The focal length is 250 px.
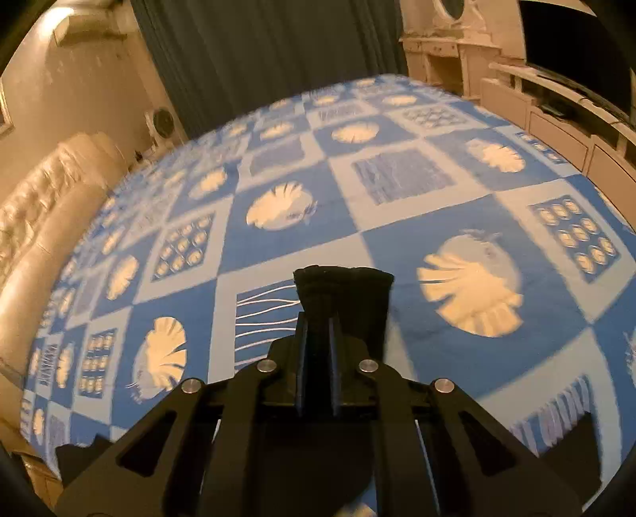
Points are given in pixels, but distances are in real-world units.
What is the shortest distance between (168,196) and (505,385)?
94.2 centimetres

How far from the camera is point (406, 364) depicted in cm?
21.4

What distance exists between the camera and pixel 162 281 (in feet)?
1.351

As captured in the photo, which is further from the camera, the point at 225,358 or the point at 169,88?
the point at 169,88

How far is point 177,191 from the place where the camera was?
70.4 centimetres

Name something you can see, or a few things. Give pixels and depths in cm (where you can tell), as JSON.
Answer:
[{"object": "dark screen", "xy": [576, 43]}, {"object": "bedspread", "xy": [398, 239], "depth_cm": 31.8}, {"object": "pants", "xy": [346, 294]}, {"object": "pale tufted headboard", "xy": [43, 207]}, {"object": "dark curtain", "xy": [270, 52], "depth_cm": 178.7}, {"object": "low cream cabinet", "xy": [556, 115]}]

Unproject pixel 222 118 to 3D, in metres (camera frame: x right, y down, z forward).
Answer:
(-1.043, -1.526, 2.207)

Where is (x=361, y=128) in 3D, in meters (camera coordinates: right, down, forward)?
(0.119, -0.357, 0.595)

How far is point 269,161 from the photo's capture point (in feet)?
1.981

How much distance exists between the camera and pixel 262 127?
2.869 ft

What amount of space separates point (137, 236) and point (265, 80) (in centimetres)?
226.5

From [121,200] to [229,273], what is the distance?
1.147m

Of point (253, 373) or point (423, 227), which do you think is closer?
point (253, 373)

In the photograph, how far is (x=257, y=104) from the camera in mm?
2173

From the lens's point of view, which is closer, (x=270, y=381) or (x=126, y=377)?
(x=270, y=381)

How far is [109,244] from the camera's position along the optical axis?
0.657m

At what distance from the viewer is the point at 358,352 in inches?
3.32

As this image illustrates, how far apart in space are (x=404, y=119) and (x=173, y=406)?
2.449 ft
